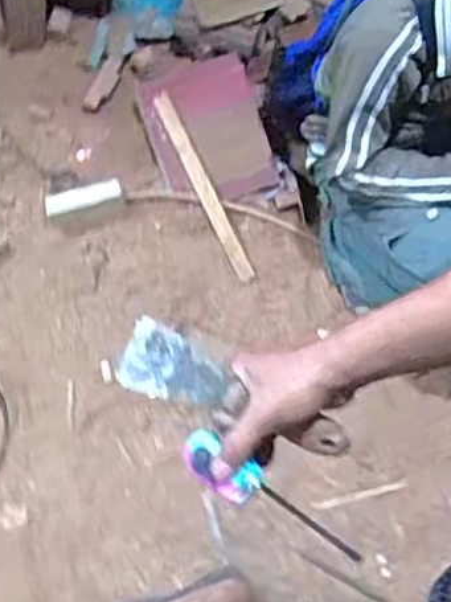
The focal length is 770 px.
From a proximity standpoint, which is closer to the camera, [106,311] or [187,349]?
[187,349]

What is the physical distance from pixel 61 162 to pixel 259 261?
1.517 feet

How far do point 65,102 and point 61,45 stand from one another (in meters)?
0.147

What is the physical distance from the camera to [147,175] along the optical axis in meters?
1.547

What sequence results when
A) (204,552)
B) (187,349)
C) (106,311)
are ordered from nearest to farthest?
1. (187,349)
2. (204,552)
3. (106,311)

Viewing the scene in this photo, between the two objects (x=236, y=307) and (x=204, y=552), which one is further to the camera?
(x=236, y=307)

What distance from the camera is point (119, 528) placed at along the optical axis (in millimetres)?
1387

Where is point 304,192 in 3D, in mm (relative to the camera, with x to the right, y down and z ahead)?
(161, -222, 1550)

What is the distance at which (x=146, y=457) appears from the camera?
1443 millimetres

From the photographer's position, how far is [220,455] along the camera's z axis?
630 millimetres

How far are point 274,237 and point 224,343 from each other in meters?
0.239

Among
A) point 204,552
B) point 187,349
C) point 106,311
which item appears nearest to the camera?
point 187,349

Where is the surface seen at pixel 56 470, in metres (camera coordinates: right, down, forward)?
(-0.297, 0.290, 1.393)

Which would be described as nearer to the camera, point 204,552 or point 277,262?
point 204,552

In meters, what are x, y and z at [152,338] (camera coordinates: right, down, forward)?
(-0.059, 0.028, 0.627)

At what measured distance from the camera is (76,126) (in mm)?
1592

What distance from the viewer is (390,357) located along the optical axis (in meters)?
0.591

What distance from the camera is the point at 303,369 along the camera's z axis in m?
0.607

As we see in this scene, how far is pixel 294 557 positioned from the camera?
135.1 cm

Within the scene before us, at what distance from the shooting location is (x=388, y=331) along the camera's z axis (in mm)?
587

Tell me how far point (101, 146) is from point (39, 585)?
0.816 m

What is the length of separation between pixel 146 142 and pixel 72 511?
28.10 inches

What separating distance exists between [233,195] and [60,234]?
36.0 centimetres
